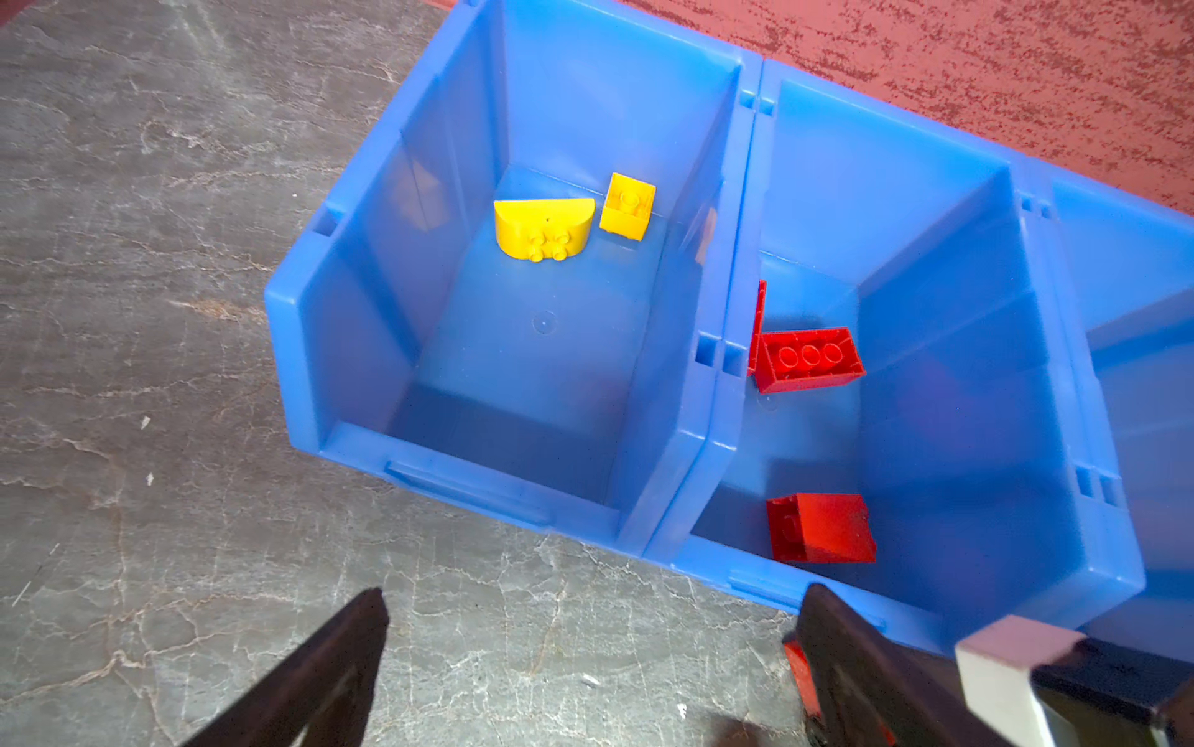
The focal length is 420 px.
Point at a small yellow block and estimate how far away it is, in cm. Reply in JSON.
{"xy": [627, 195], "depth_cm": 28.7}
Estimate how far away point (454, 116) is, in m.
0.207
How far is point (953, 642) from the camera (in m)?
0.183
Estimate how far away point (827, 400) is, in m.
0.282
